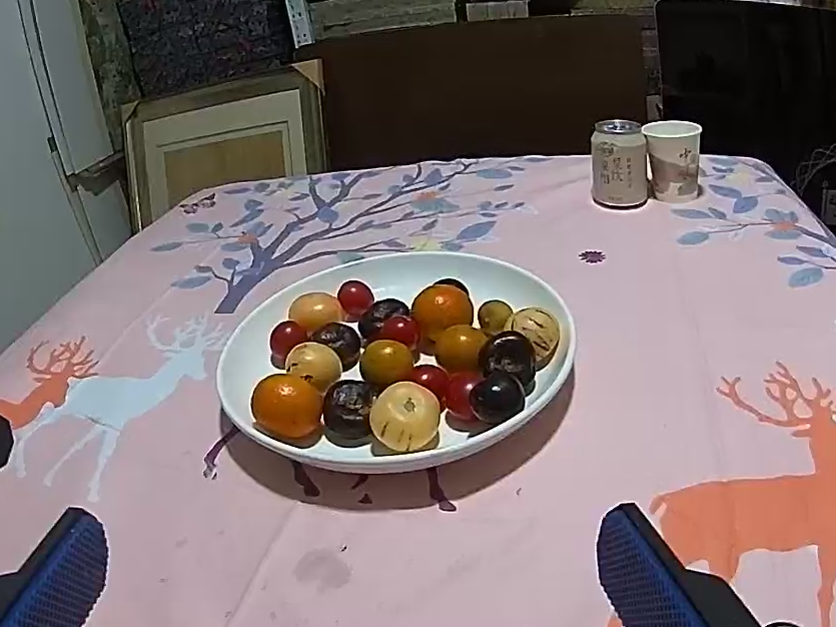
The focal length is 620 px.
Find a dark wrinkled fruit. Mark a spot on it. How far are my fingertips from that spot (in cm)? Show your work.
Where the fingertips would meet: pixel (359, 509), depth ≈ 12.9 cm
Dark wrinkled fruit: pixel (347, 405), depth ≈ 39.2 cm
Forward = object depth - fingertip depth = 39.2 - 12.9 = 26.3 cm
Right of the fingertips ≈ -0.5 cm
Down from the fingertips ≈ 0.5 cm
Total distance = sqrt(forward^2 + right^2 + down^2) = sqrt(26.3^2 + (-0.5)^2 + 0.5^2) = 26.3 cm
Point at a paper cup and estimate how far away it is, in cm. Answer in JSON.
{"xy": [670, 142], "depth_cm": 58.9}
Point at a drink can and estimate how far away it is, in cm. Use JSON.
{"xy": [614, 146], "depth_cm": 60.4}
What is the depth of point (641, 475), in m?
0.33
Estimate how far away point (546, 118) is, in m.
1.40
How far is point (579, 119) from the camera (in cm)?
137.3
